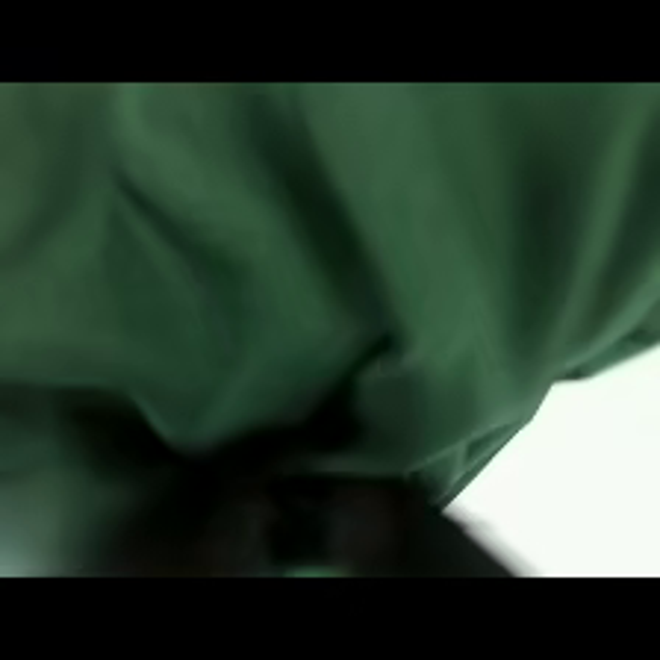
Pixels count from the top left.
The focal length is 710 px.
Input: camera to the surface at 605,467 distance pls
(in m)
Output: About 0.216 m.
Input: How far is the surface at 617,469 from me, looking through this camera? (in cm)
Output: About 21.6 cm.
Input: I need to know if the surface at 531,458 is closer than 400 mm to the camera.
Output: Yep.
